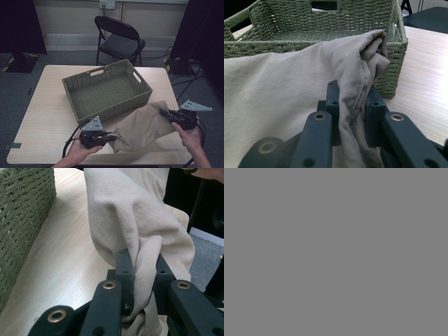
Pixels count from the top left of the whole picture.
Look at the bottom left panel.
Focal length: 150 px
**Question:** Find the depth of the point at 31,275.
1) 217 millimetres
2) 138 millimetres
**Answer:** 1

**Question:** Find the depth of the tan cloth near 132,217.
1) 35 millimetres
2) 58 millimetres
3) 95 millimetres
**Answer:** 3

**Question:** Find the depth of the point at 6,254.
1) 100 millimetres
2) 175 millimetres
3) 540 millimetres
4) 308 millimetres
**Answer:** 2

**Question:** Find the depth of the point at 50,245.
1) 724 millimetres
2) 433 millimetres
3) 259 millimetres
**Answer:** 3

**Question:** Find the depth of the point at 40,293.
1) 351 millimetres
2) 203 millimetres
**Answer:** 2

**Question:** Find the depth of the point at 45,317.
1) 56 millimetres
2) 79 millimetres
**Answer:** 1

